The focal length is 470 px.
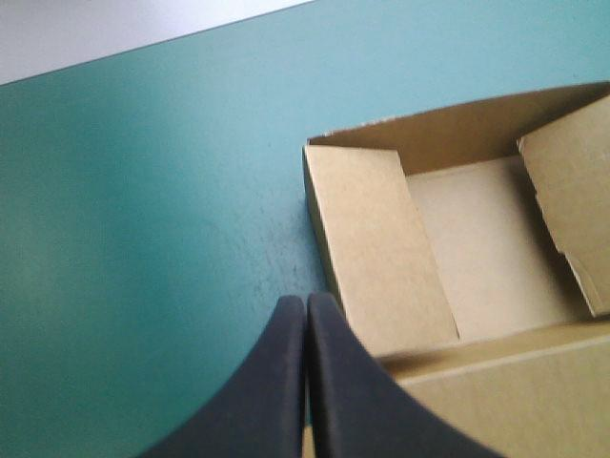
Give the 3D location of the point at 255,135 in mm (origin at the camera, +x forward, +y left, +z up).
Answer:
(515, 50, 76)

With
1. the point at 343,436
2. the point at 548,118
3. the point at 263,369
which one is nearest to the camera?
the point at 343,436

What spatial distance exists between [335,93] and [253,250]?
0.678 ft

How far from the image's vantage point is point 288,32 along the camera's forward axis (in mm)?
574

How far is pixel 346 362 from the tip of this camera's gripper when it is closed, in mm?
37

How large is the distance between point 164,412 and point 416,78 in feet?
1.414

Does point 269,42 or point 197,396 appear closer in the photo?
point 197,396

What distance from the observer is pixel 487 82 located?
21.24 inches

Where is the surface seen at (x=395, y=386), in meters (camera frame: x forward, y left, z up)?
(0.077, -0.015, -0.029)

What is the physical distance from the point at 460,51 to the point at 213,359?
43.7cm

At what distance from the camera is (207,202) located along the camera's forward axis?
48.3cm

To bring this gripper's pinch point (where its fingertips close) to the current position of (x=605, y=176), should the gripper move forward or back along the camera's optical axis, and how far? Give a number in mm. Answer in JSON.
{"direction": "forward", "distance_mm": 241}

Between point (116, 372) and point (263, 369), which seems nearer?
point (263, 369)

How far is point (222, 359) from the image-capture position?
0.421 meters

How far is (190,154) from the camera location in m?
0.506

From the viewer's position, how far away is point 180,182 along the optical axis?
49.2cm

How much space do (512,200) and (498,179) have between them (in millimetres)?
25

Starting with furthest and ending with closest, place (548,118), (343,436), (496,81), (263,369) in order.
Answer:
(496,81), (548,118), (263,369), (343,436)

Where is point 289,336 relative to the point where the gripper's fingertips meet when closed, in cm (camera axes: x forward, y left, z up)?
(-2.6, 0.4, 0.6)

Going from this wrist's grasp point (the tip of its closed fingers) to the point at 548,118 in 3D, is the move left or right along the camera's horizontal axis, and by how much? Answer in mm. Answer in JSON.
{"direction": "right", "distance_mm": 205}

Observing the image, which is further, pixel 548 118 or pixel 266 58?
pixel 266 58

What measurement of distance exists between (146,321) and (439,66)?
42.1 cm

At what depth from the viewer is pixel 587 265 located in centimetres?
38.4

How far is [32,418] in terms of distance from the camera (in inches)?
15.82

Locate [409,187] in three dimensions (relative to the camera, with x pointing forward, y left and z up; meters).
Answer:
(0.485, -0.111, 0.019)

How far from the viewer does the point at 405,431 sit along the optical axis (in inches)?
2.48

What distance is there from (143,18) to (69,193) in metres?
0.243
